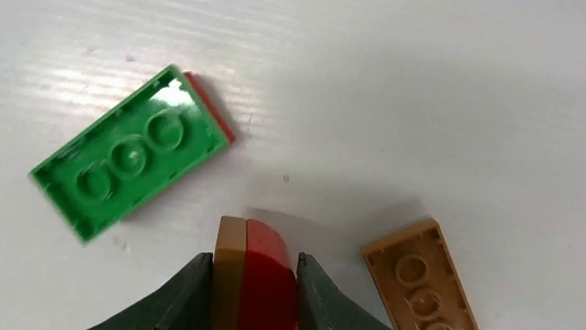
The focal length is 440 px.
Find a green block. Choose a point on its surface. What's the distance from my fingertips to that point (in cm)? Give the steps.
Where the fingertips would meet: at (254, 265), depth ≈ 14.9 cm
Green block: at (162, 131), depth ≈ 15.0 cm
Forward = object depth - fingertip depth = 15.0 - 14.9 = 0.1 cm
Right of the fingertips ≈ -3.2 cm
Down from the fingertips ≈ -4.6 cm
Straight-line distance = √(forward² + right² + down²) = √(0.1² + (-3.2)² + (-4.6)²) = 5.6 cm
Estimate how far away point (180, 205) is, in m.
0.18
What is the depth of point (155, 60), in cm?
17.1
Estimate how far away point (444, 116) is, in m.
0.17
